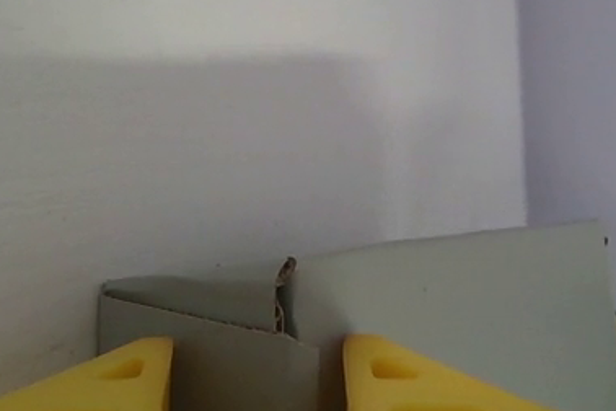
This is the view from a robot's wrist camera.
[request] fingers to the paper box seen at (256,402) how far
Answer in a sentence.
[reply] The gap from the gripper tips to the paper box seen at (256,402) is around 1.4 cm.
